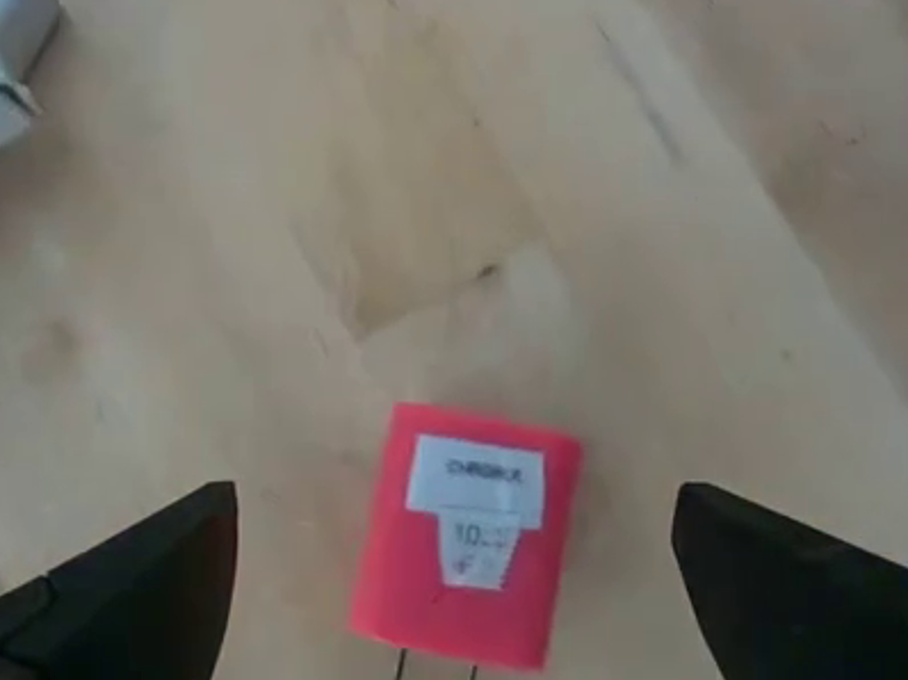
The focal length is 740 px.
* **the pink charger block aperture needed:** 0.03 meters
